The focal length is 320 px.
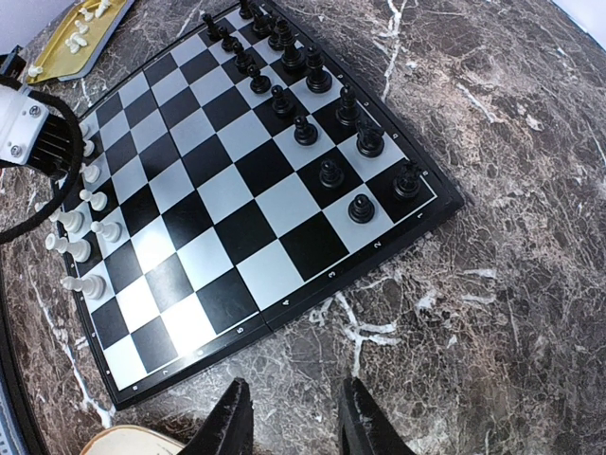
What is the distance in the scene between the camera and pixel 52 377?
0.746ft

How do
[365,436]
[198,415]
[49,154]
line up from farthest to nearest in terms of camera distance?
[198,415]
[49,154]
[365,436]

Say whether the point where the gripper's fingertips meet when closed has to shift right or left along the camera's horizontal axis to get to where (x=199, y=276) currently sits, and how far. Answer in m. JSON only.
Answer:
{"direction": "left", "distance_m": 0.062}

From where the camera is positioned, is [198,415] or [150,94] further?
[150,94]

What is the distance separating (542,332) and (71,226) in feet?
1.191

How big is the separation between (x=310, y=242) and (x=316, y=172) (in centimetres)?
4.5

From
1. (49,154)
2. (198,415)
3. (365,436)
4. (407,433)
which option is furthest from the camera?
(198,415)

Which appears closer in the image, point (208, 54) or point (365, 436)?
point (365, 436)

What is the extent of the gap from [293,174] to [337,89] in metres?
0.073

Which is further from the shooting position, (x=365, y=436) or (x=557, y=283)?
(x=557, y=283)

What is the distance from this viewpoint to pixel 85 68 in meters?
0.312

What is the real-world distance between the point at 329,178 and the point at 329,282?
0.200ft

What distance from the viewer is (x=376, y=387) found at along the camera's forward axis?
0.179 m

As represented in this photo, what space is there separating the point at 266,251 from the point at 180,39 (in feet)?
0.766

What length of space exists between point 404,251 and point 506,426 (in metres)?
0.140

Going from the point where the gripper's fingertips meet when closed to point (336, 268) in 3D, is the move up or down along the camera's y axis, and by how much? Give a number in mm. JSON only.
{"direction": "up", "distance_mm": 29}

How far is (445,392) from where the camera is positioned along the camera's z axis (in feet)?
0.555

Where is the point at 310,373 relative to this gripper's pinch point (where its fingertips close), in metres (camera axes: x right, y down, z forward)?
(0.009, 0.039, 0.096)

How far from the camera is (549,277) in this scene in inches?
6.70

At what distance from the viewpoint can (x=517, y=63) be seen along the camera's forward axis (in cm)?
21.0

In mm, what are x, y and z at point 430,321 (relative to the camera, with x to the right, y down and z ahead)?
(84, 57, 183)

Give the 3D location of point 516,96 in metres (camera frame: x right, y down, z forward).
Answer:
(0.179, -0.106, 0.204)

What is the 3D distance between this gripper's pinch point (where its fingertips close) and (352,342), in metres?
0.104

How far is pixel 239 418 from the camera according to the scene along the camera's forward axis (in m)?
0.074

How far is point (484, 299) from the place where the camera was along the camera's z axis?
178 mm

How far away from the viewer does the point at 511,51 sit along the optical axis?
8.43 inches

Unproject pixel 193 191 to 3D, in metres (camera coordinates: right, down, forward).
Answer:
(-0.070, -0.026, 0.219)
